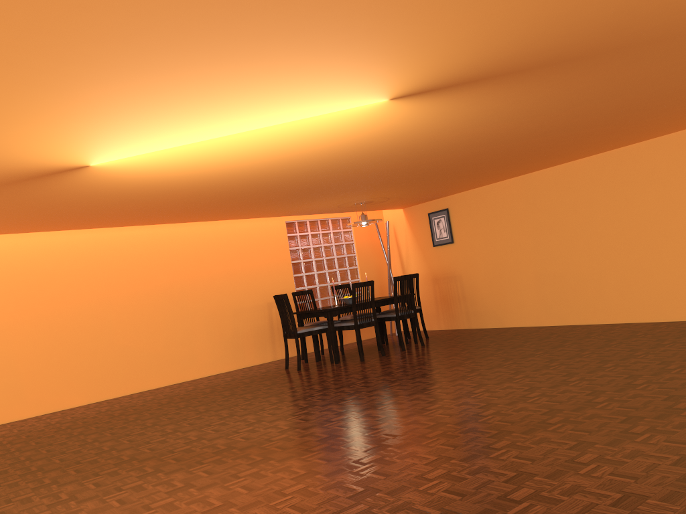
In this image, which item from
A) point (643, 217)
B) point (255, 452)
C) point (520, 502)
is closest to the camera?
point (520, 502)

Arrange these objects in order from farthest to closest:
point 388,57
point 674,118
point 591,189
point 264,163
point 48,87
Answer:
point 591,189
point 674,118
point 264,163
point 388,57
point 48,87

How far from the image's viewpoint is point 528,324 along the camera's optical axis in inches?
268

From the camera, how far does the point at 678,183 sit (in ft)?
17.7

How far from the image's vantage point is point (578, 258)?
6250 millimetres

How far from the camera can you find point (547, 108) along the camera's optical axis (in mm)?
3741

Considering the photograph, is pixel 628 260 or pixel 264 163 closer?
pixel 264 163

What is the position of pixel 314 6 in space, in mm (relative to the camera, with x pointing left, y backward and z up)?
(91, -1900, 802)

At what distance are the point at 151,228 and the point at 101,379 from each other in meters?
1.69

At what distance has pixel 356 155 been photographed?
4277 millimetres

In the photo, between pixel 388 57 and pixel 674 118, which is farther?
pixel 674 118

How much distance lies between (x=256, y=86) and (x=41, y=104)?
86 cm

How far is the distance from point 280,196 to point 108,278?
2.14 m

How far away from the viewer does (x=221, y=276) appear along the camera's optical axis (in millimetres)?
7011

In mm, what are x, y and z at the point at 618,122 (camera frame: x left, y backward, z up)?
(-2098, -4532, 1025)

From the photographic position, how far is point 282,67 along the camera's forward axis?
2382 millimetres

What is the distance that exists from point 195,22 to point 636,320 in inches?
210

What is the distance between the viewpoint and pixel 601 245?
6032mm

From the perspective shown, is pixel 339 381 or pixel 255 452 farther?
pixel 339 381

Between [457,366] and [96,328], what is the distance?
3.69 m

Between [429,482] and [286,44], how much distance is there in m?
1.75

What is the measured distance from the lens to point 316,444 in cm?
315

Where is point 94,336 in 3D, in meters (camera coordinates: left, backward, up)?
(2.55, -6.10, -0.81)
